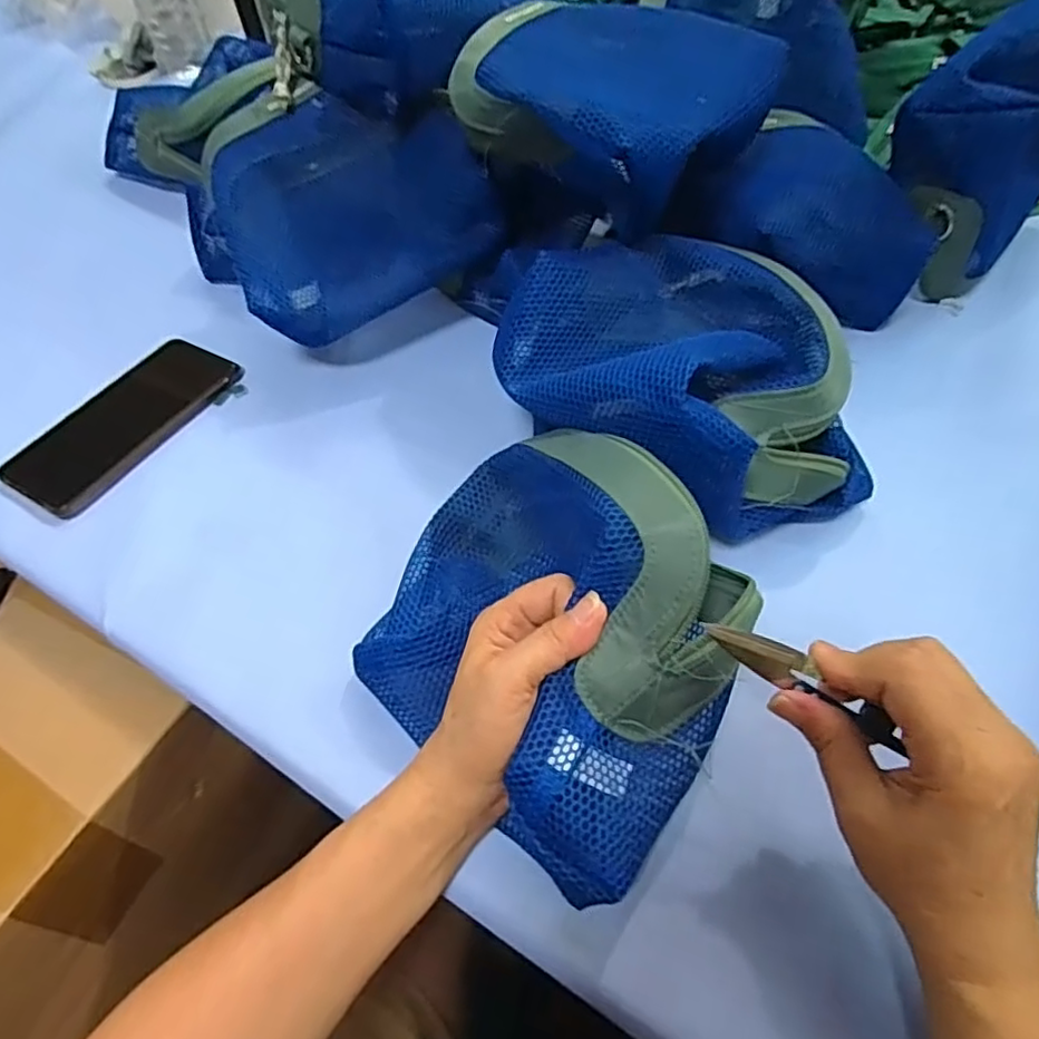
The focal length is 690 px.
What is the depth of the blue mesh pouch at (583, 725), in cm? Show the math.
Edges: (436, 512), (694, 780)
True size ≈ 17.6 cm
Apparent size = √((694 - 436)² + (780 - 512)²) = 372 px
Distance from the camera = focal length · true size / apparent size = 690 · 17.6 / 372 = 32.6 cm
